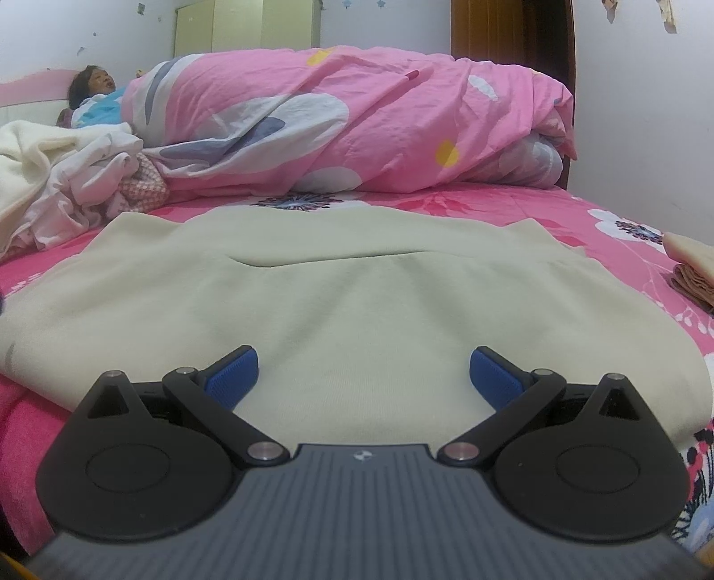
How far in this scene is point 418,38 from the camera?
6.555 ft

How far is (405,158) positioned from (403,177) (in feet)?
0.109

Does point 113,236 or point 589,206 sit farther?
point 589,206

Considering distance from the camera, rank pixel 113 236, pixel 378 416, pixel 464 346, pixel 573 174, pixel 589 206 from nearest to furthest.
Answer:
pixel 378 416
pixel 464 346
pixel 113 236
pixel 589 206
pixel 573 174

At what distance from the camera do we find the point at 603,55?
3.615 feet

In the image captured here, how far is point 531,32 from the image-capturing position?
183.2cm

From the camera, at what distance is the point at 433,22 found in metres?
1.929

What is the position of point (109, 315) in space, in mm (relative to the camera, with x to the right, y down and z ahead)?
(-130, 19, 135)

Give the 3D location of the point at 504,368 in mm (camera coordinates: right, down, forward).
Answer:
(47, 30, 100)

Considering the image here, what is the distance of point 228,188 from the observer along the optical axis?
0.513 m

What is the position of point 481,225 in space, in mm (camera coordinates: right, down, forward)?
(100, -44, 267)

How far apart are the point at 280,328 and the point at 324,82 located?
48.3 centimetres

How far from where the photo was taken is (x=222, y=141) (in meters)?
0.454

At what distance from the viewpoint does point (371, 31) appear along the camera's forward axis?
2013 millimetres

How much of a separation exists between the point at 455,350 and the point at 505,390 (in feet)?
0.176

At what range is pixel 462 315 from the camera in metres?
0.164

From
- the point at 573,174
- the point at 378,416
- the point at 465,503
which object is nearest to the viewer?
the point at 465,503

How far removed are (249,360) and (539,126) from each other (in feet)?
2.646

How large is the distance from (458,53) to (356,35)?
0.788 metres

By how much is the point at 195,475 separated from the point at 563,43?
2458mm

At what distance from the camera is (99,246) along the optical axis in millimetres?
251

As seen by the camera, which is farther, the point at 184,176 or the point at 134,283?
the point at 184,176

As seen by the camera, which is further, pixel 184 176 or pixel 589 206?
pixel 589 206
